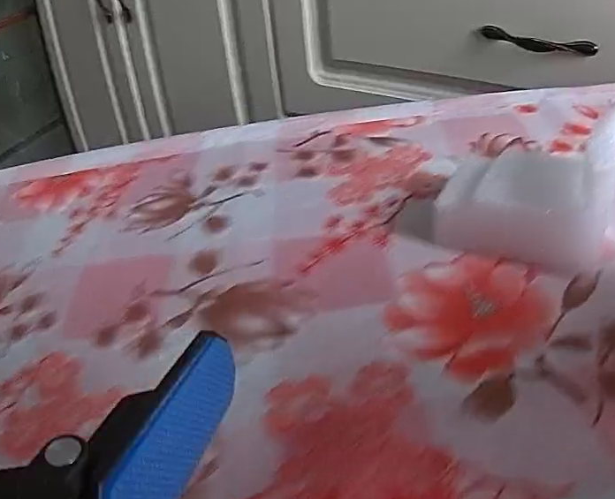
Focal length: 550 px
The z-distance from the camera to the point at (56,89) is 124 centimeters.
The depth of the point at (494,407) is 19 centimeters.
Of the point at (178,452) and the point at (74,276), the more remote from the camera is the point at (74,276).
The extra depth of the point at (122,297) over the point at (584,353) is 7 centimeters.
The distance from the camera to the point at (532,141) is 33 centimeters.
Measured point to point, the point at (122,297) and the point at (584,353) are 22 centimeters apart.
